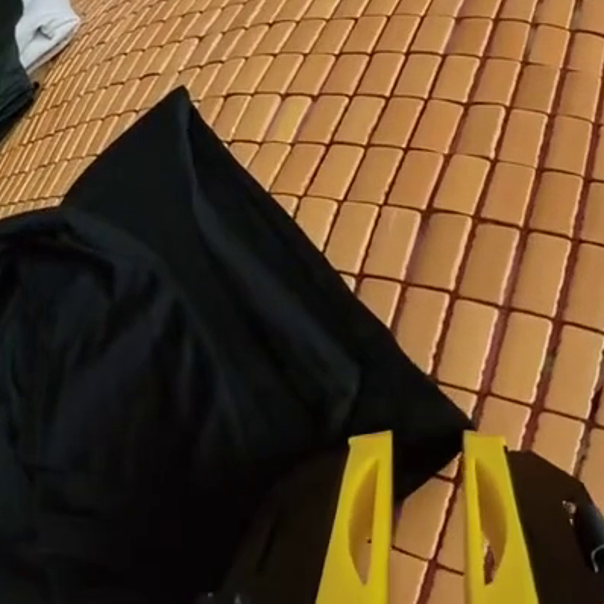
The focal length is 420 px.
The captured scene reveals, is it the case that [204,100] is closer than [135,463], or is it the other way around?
[135,463]

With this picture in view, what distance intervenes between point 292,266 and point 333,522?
0.382 feet

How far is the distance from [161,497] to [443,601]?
127mm

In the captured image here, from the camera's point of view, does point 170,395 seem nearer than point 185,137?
Yes

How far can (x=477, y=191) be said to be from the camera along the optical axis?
16.5 centimetres

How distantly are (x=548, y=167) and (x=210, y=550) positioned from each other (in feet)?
0.694

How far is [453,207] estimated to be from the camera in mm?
166

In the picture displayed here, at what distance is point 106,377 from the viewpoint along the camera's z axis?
20.5 cm

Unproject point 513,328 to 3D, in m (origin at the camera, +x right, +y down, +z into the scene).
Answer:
(0.074, 0.007, 0.139)

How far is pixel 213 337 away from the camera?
18.3cm

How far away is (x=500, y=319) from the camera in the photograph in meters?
0.143

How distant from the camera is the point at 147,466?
18.1cm

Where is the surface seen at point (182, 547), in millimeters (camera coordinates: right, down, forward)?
(-57, 99, 163)

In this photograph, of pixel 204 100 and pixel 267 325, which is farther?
pixel 204 100

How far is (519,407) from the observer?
12.9 centimetres

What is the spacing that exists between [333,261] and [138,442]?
11.7 centimetres

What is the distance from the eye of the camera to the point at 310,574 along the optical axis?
0.067 meters

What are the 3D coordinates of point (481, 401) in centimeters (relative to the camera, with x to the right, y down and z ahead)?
(6.2, 3.3, 13.6)

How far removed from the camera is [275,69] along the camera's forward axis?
24.4 cm

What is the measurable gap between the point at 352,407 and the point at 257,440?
0.041 metres

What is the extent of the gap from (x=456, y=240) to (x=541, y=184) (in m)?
0.043

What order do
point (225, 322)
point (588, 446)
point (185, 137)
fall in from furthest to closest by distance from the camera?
point (185, 137) > point (225, 322) > point (588, 446)

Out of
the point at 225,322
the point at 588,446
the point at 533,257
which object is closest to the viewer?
the point at 588,446
